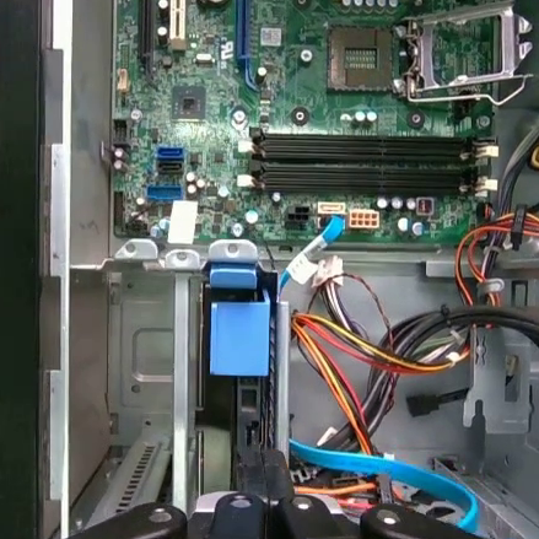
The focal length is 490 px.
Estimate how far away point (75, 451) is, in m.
0.24
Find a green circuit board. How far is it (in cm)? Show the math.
Position in the image: (182, 100)
Edge pixels: (113, 111), (492, 114)
Apparent size = √((492 − 113)² + (114 − 111)²) = 379 px
Physical size ≈ 24.8 cm
Distance from the camera = focal length × physical size / apparent size = 490 × 24.8 / 379 = 32.1 cm
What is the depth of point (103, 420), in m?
0.31
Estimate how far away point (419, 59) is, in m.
0.31
